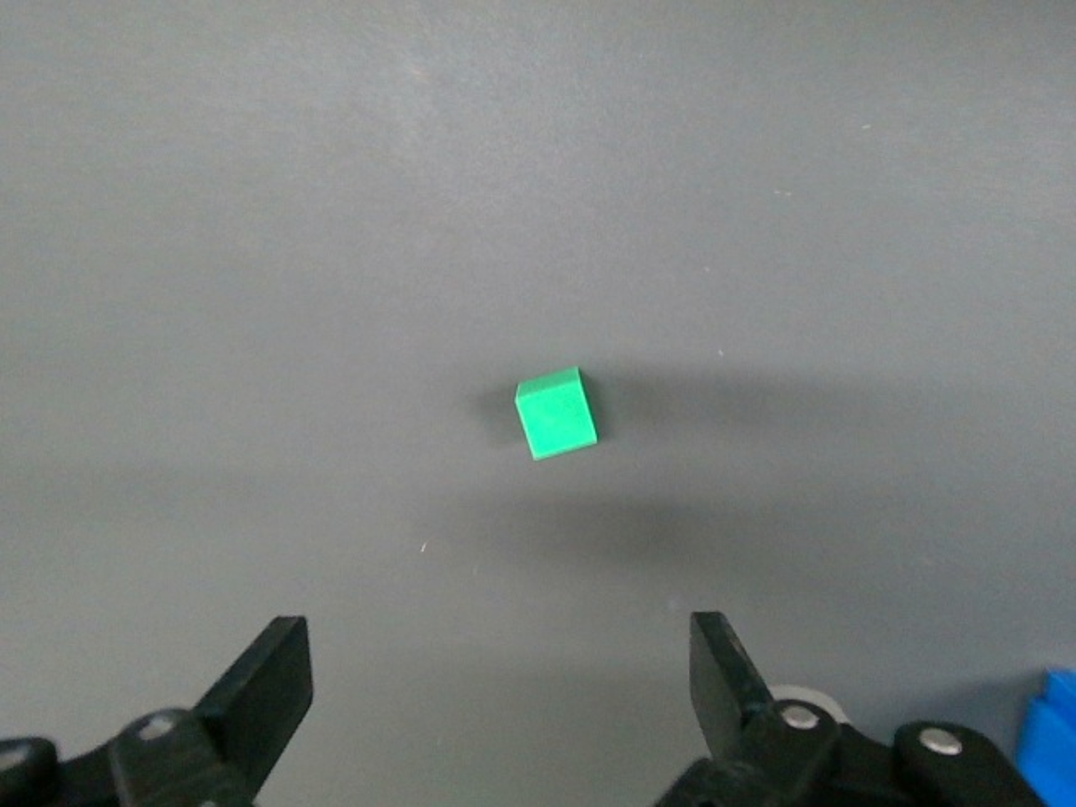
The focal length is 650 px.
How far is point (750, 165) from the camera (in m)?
0.336
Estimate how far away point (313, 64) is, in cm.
32.6
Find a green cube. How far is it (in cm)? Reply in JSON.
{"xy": [555, 416], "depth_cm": 34.1}
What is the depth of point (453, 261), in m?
0.351
